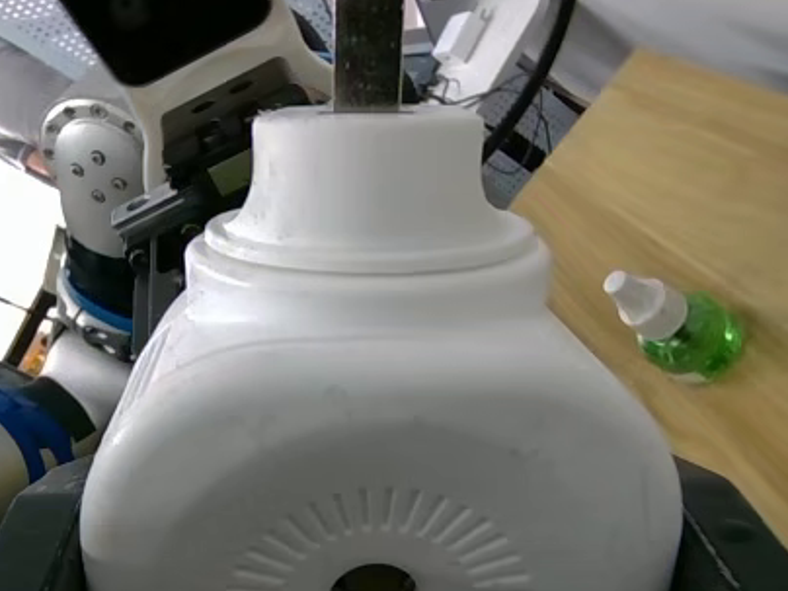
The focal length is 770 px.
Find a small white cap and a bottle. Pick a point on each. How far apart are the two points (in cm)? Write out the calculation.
Small white cap: pixel (650, 307), depth ~ 38.4 cm
Bottle: pixel (689, 334), depth ~ 38.9 cm
Offset across the image ~ 2.6 cm
Depth offset = 38.9 - 38.4 = 0.5 cm
Distance = sqrt(offset across the image**2 + depth offset**2) = sqrt(2.6**2 + 0.5**2) = 2.6 cm
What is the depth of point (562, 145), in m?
0.604
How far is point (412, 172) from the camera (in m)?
0.066
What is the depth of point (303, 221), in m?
0.069
